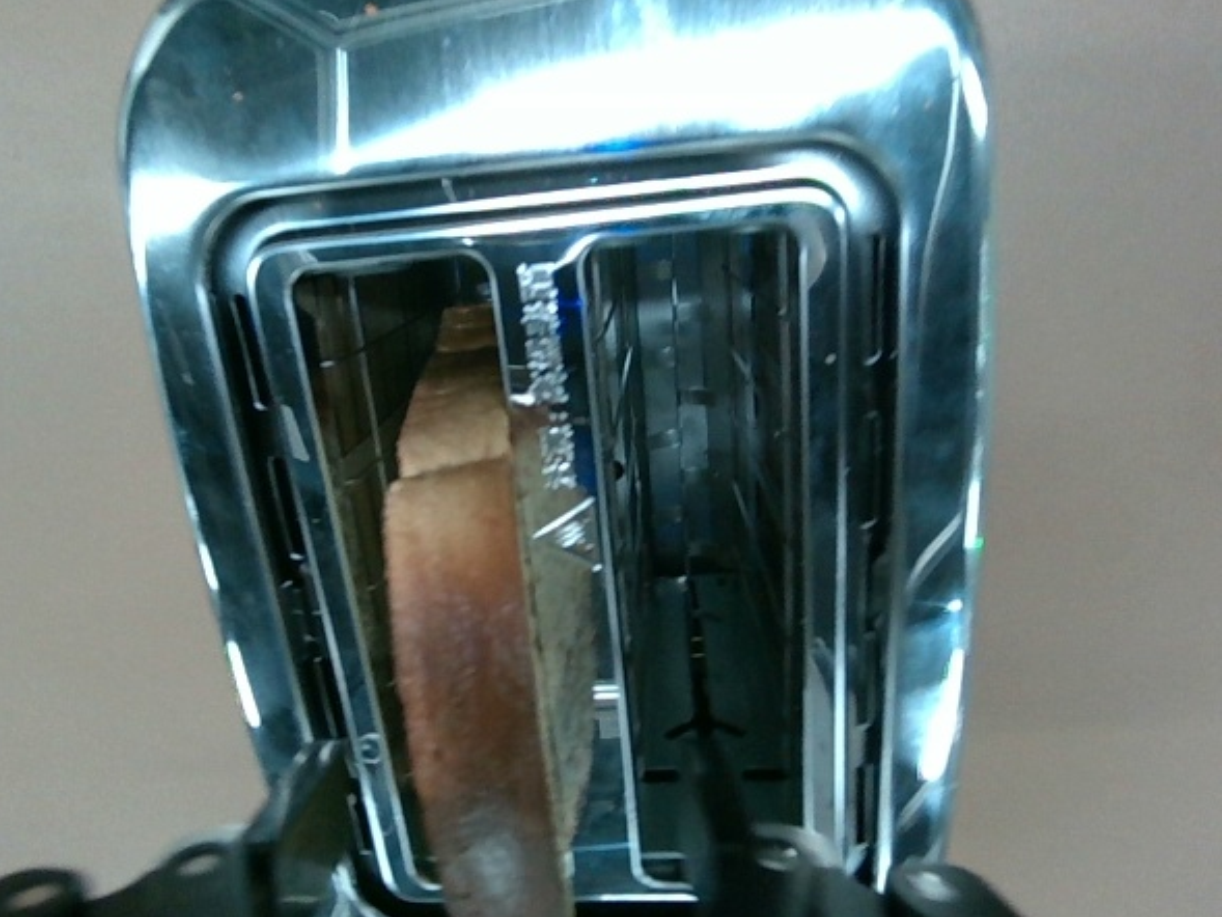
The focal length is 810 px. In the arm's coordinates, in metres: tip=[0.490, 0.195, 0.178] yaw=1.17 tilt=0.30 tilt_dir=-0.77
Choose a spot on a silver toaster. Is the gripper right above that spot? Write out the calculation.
Silver toaster: at (712, 160)
Spot straight below the gripper: (514, 773)
Error right in the image ≈ 0.036 m
Error up in the image ≈ 0.116 m
Image right, in the arm's axes = (cos(yaw), sin(yaw)) = (cos(1.17), sin(1.17)) = (0.390, 0.921)
Image up, in the arm's axes = (-sin(yaw), cos(yaw)) = (-0.921, 0.390)
Move = error right × image right + error up × image up = 0.036 × (0.390, 0.921) + 0.116 × (-0.921, 0.390) = (-0.093, 0.078) m
Target = tip + move = (0.490, 0.195) + (-0.093, 0.078) = (0.397, 0.273) m
Distance to move = √((-0.093)² + 0.078²) = 0.121 m
Lined up (within 0.02 m)? 0.121 ≥ 0.02, so no
